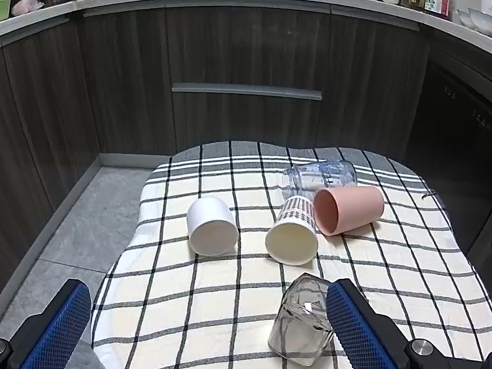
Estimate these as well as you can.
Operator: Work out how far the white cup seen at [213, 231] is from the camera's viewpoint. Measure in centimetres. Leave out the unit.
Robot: 42.5
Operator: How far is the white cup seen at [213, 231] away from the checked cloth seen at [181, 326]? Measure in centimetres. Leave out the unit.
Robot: 13.4
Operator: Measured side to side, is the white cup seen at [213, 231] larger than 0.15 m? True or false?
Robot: false
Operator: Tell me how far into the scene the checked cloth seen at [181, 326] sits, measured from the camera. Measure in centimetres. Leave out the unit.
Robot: 36.4
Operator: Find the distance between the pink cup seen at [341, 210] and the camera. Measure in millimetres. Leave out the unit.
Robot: 437
